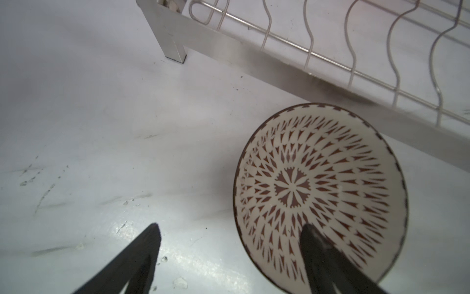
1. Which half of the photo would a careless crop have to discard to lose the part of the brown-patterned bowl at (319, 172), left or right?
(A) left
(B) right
(B)
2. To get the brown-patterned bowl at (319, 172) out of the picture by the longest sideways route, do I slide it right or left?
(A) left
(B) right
(A)
